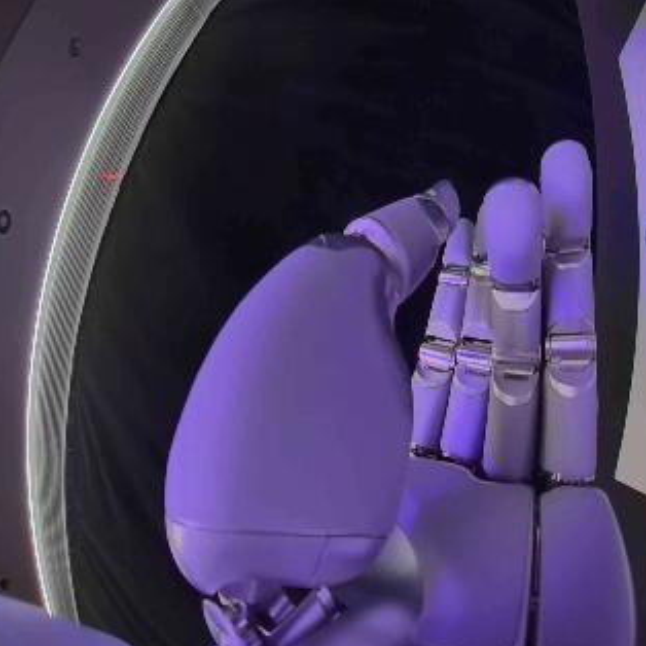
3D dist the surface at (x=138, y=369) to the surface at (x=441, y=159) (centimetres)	106
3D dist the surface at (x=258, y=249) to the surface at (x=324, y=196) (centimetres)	21
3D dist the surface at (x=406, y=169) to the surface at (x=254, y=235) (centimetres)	42
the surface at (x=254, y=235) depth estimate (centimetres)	75
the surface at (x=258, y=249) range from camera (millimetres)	740
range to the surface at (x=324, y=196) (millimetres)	680
